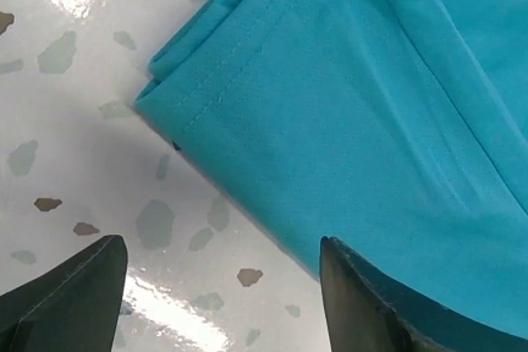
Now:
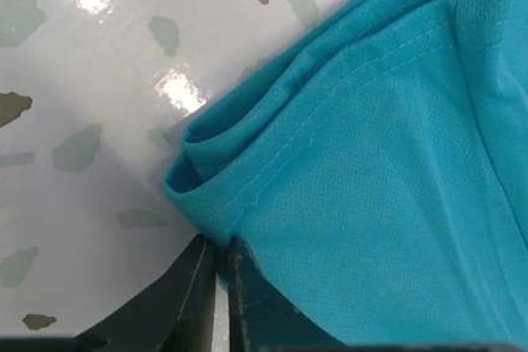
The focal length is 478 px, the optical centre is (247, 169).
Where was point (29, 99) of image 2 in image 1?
[12, 15]
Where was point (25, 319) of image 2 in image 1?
[36, 203]
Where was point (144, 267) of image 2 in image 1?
[128, 151]
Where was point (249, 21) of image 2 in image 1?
out of view
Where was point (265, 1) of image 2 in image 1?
out of view
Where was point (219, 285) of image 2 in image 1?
on the gripper
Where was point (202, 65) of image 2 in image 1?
out of view
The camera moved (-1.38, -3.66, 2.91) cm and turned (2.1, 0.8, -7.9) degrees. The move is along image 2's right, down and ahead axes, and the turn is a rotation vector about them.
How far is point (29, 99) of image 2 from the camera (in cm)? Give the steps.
Same point in image 1: (12, 15)
Lens distortion: small
Corrected for the turn = (12, 15) rotated by (-2.1, -0.8, 7.9) degrees = (29, 2)
Parallax in y = 2 - 99 = -97 px
Pixels from centre = 2 - 169 = -167 px
Depth = (focal length * move down - pixels from centre * move ahead) / parallax = (478 * (-3.66) - (-167) * 2.91) / (-97) = (-1749.48 - (-485.97)) / (-97) = -1263.51 / (-97) = 13.0 cm
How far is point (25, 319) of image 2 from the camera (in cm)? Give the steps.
Same point in image 1: (36, 203)
Lens distortion: small
Corrected for the turn = (36, 203) rotated by (-2.1, -0.8, 7.9) degrees = (24, 191)
Parallax in y = 191 - 319 = -128 px
Pixels from centre = 191 - 169 = 22 px
Depth = (focal length * move down - pixels from centre * move ahead) / parallax = (478 * (-3.66) - 22 * 2.91) / (-128) = (-1749.48 - 64.02) / (-128) = -1813.5 / (-128) = 14.2 cm
